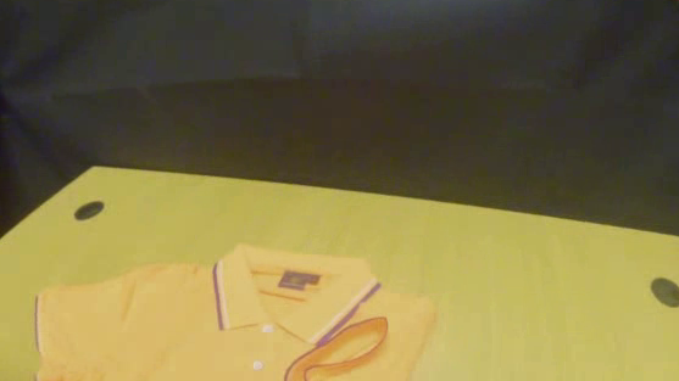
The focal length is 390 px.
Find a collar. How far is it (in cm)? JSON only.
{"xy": [312, 320], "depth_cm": 36.7}
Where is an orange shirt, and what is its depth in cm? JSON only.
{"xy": [182, 345], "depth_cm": 33.7}
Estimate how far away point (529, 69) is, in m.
0.41
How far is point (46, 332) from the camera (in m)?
0.34
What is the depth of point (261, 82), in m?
0.54
